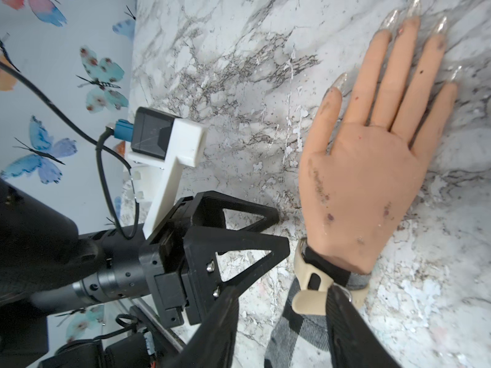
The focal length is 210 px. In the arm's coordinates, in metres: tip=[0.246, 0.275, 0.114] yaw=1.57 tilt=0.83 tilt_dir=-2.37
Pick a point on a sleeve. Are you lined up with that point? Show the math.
Sleeve: pixel (288, 348)
Where the gripper would land if lowered vertically: (332, 266)
Error right in the picture ~ -0.029 m
Error up in the picture ~ -0.056 m
Picture right, in the arm's axes = (cos(yaw), sin(yaw)) = (cos(1.57), sin(1.57)) = (0.001, 1.000)
Picture up, in the arm's axes = (-sin(yaw), cos(yaw)) = (-1.000, 0.001)
Move = error right * picture right + error up * picture up = -0.029 * (0.001, 1.000) + (-0.056) * (-1.000, 0.001) = (0.056, -0.029) m
Target = tip + move = (0.246, 0.275) + (0.056, -0.029) = (0.302, 0.246) m
Length of the move = sqrt(0.056**2 + (-0.029)**2) = 0.063 m
Lined up (within 0.02 m)? 0.063 >= 0.02, so no
